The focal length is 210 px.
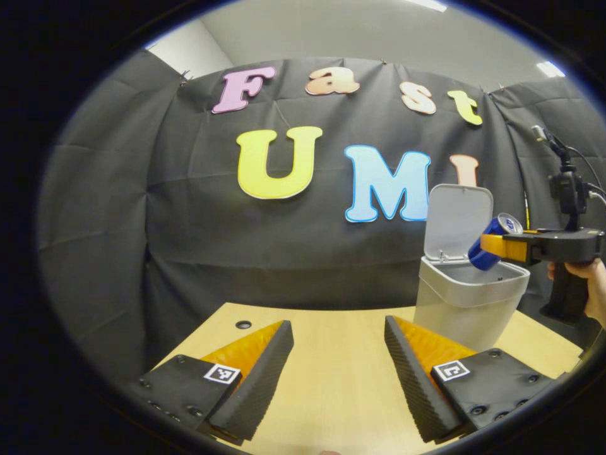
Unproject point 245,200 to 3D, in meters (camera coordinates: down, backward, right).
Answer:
(-0.127, -0.797, -0.238)

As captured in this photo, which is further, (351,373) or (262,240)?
(262,240)

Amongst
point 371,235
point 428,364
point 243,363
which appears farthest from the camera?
point 371,235

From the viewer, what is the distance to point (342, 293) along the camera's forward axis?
765mm

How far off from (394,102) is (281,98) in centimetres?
53.2

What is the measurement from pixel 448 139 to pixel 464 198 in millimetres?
528

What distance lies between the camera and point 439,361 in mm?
58

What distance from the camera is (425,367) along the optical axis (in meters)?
0.057

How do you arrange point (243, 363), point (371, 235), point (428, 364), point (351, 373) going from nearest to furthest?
point (428, 364) < point (243, 363) < point (351, 373) < point (371, 235)

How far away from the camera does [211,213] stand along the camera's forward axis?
0.819m

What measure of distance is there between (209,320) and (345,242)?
2.124 ft

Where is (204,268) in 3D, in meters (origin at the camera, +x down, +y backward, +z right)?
(0.209, -0.842, -0.461)

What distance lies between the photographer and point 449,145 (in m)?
0.684

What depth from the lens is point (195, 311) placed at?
0.876 metres

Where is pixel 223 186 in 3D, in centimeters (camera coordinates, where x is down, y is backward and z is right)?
(-19.8, -80.7, -34.4)

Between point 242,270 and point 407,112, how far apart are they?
110.1 cm

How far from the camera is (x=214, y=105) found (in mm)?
814

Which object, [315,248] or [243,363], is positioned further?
[315,248]

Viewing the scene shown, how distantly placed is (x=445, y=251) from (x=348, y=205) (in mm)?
406

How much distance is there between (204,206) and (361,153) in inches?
28.06

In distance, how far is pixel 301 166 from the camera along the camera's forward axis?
2.497 feet

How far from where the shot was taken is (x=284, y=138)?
30.55 inches
